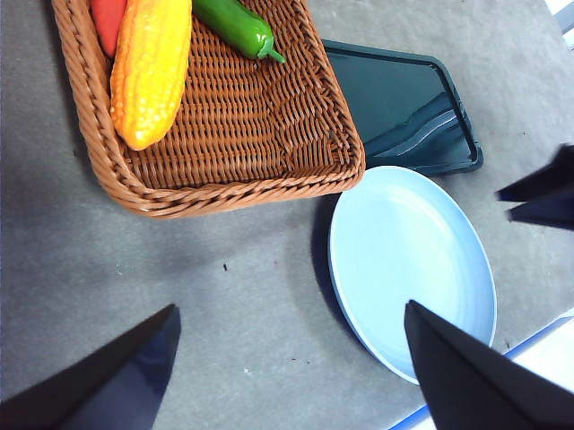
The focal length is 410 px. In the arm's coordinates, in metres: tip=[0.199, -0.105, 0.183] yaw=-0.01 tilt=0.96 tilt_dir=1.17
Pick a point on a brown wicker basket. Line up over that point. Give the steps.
Brown wicker basket: pixel (264, 132)
Where the gripper would land: (166, 379)
Error right in the picture ≈ 0.049 m
Error up in the picture ≈ 0.201 m
Picture right, in the arm's axes = (cos(yaw), sin(yaw)) = (cos(-0.01), sin(-0.01)) = (1.000, -0.010)
Picture up, in the arm's axes = (-sin(yaw), cos(yaw)) = (0.010, 1.000)
Move = error right × picture right + error up × picture up = 0.049 × (1.000, -0.010) + 0.201 × (0.010, 1.000) = (0.051, 0.201) m
New position = tip + move = (0.199, -0.105) + (0.051, 0.201) = (0.250, 0.096) m
Distance to move = √(0.051² + 0.201²) = 0.207 m
Lined up before the move (within 0.02 m)? 0.207 ≥ 0.02, so no
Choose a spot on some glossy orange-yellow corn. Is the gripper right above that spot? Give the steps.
Glossy orange-yellow corn: pixel (150, 66)
Where the gripper would land: (166, 379)
Error right in the picture ≈ -0.053 m
Error up in the picture ≈ 0.178 m
Picture right, in the arm's axes = (cos(yaw), sin(yaw)) = (cos(-0.01), sin(-0.01)) = (1.000, -0.010)
Picture up, in the arm's axes = (-sin(yaw), cos(yaw)) = (0.010, 1.000)
Move = error right × picture right + error up × picture up = -0.053 × (1.000, -0.010) + 0.178 × (0.010, 1.000) = (-0.051, 0.179) m
New position = tip + move = (0.199, -0.105) + (-0.051, 0.179) = (0.148, 0.074) m
Distance to move = √((-0.051)² + 0.179²) = 0.186 m
Lined up (within 0.02 m)? 0.186 ≥ 0.02, so no
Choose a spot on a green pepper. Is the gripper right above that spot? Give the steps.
Green pepper: pixel (238, 24)
Where the gripper would land: (166, 379)
Error right in the picture ≈ 0.005 m
Error up in the picture ≈ 0.268 m
Picture right, in the arm's axes = (cos(yaw), sin(yaw)) = (cos(-0.01), sin(-0.01)) = (1.000, -0.010)
Picture up, in the arm's axes = (-sin(yaw), cos(yaw)) = (0.010, 1.000)
Move = error right × picture right + error up × picture up = 0.005 × (1.000, -0.010) + 0.268 × (0.010, 1.000) = (0.008, 0.268) m
New position = tip + move = (0.199, -0.105) + (0.008, 0.268) = (0.207, 0.163) m
Distance to move = √(0.008² + 0.268²) = 0.268 m
Lined up (within 0.02 m)? 0.268 ≥ 0.02, so no
